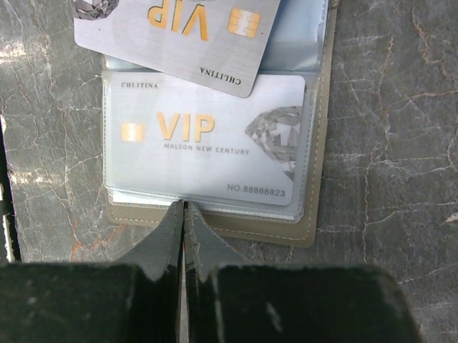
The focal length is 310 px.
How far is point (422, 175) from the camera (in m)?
0.127
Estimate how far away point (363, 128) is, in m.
0.130
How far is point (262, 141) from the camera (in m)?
0.131
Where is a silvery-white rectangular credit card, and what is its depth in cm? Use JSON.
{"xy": [195, 39], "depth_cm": 12.7}
